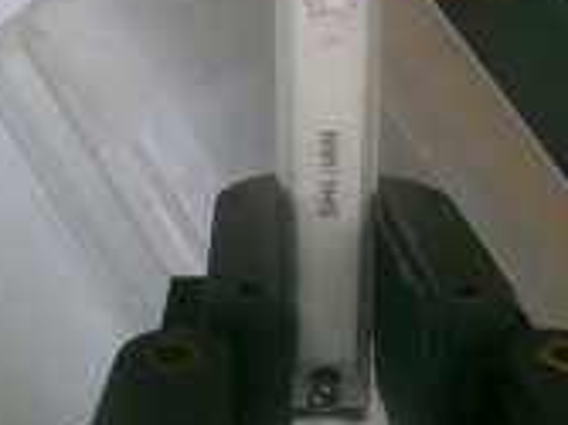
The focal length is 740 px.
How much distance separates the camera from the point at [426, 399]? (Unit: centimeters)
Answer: 7.7 centimeters
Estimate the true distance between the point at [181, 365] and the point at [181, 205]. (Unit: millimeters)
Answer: 167 millimeters
